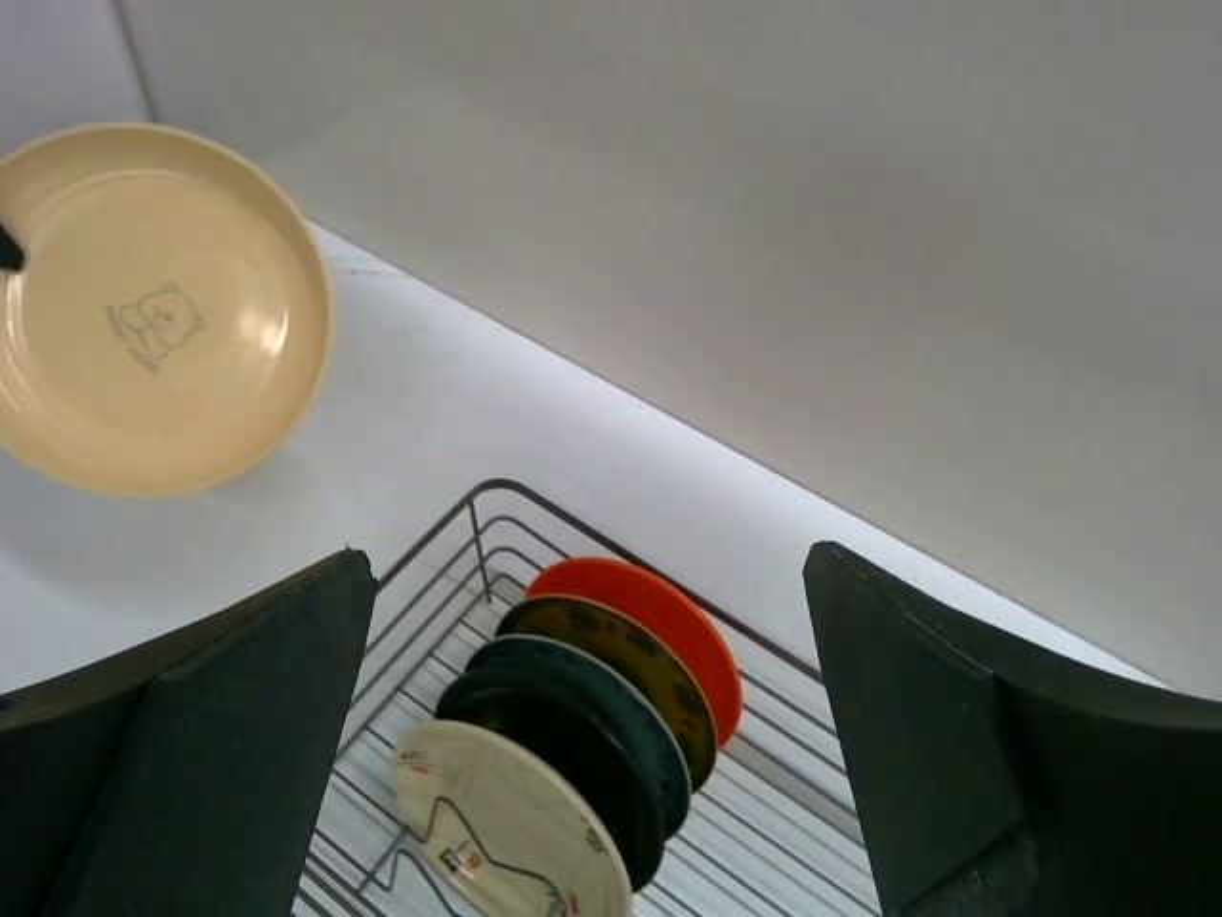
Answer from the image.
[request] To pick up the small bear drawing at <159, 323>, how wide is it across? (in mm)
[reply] Roughly 39 mm
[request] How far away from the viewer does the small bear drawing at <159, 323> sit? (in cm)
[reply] Roughly 43.0 cm
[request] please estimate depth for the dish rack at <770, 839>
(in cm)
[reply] Roughly 48.1 cm
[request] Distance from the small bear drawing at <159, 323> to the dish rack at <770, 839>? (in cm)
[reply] Roughly 48.7 cm
